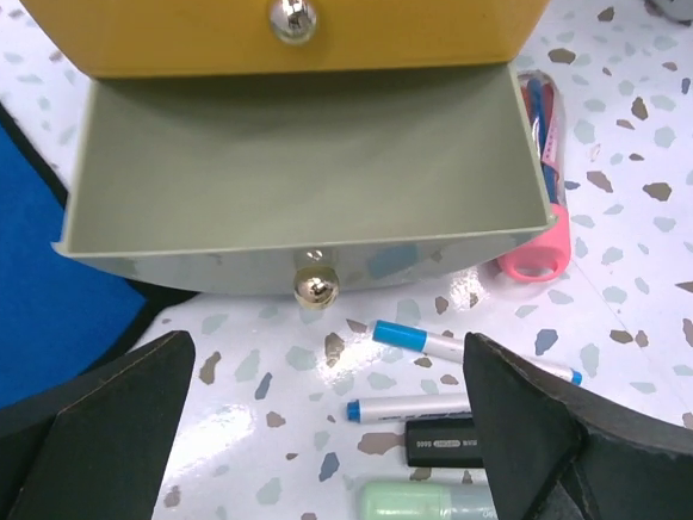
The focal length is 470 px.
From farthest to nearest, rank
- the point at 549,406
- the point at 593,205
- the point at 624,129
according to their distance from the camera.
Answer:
the point at 624,129 → the point at 593,205 → the point at 549,406

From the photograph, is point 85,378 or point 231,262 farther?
point 231,262

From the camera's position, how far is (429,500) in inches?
9.67

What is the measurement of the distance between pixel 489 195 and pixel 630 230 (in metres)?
0.135

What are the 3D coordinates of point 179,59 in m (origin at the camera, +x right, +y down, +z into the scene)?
(-0.079, -0.096, 0.222)

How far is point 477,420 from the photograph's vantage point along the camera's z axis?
0.131 metres

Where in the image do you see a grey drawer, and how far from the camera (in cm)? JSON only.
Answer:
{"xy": [297, 166], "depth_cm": 29.6}

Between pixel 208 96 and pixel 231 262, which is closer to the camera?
pixel 231 262

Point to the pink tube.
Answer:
[558, 231]

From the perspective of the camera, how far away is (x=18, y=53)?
1.171 feet

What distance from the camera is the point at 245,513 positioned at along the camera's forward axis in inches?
9.74

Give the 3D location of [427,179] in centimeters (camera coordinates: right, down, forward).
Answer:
(4.8, -4.8, 27.8)

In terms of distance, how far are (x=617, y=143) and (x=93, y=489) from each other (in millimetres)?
367

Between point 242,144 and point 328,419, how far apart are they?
176mm

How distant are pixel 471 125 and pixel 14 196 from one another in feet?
0.969

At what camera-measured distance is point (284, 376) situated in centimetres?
27.3

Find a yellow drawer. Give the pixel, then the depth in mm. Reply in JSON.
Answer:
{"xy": [297, 23], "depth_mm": 190}

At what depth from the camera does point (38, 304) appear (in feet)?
0.924

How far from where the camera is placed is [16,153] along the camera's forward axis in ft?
1.051

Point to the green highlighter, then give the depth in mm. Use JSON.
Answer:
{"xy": [429, 507], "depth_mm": 244}

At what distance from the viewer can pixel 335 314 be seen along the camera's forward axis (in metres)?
0.286
